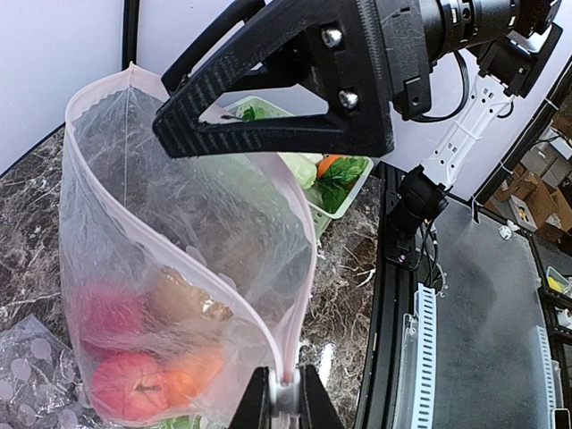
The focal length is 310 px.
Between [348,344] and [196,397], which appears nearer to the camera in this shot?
[196,397]

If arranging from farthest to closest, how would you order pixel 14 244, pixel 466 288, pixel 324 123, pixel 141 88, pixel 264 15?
1. pixel 466 288
2. pixel 14 244
3. pixel 141 88
4. pixel 324 123
5. pixel 264 15

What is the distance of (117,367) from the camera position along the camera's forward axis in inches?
7.77

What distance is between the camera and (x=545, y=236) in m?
2.239

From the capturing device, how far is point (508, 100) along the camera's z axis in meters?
0.325

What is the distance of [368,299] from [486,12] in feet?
1.386

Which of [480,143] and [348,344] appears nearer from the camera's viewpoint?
[348,344]

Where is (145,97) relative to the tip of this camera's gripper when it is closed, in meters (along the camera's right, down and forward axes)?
(-0.087, -0.129, 0.080)

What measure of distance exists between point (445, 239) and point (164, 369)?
0.601 meters

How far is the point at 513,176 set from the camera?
2.391 m

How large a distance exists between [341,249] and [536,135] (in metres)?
0.549

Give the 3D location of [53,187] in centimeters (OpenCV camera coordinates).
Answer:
(-39.5, -5.0, 43.7)

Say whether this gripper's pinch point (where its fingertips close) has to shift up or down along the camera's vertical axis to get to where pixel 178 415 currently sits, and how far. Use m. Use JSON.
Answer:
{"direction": "down", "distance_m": 0.110}

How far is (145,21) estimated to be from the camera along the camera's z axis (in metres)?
0.628

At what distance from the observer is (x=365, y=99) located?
0.289ft

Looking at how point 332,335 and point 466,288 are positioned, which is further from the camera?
point 466,288

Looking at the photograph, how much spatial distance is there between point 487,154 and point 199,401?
773mm

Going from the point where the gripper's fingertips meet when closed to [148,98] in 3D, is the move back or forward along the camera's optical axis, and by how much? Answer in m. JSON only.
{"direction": "forward", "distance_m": 0.080}

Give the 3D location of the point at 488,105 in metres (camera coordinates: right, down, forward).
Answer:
(0.304, -0.159, 0.351)

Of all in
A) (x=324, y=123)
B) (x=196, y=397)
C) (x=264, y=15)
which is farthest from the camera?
(x=196, y=397)

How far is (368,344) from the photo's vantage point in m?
0.403

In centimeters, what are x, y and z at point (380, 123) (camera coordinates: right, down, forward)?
(3.3, -3.0, 9.3)

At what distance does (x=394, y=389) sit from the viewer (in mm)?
362

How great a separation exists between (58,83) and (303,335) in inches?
27.04

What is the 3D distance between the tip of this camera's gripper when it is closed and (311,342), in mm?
320

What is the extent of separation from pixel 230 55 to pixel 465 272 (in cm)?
63.9

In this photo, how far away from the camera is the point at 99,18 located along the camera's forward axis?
1.721 ft
